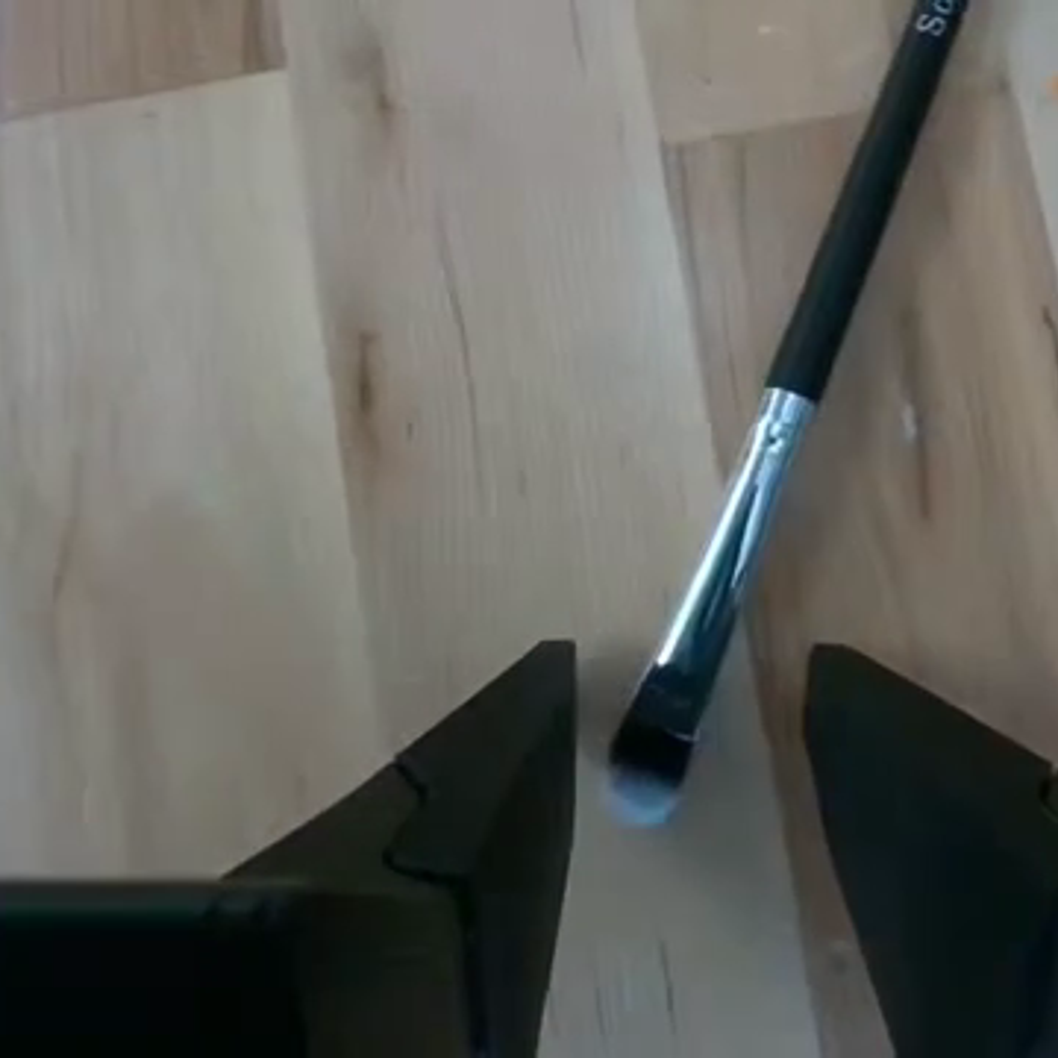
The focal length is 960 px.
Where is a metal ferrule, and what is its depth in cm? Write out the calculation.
Location: (697, 633)
Edges: (679, 681), (799, 394)
Span in the image = √((799 − 679)² + (681 − 394)²) = 311 px
True span ≈ 3.4 cm
Distance from the camera = focal length × true span ÷ span in the image = 960 × 3.4 ÷ 311 = 10.5 cm
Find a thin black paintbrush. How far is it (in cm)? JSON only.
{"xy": [653, 745], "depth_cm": 10.4}
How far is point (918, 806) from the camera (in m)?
0.08
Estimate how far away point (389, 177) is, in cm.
11.2
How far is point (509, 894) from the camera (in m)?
0.07
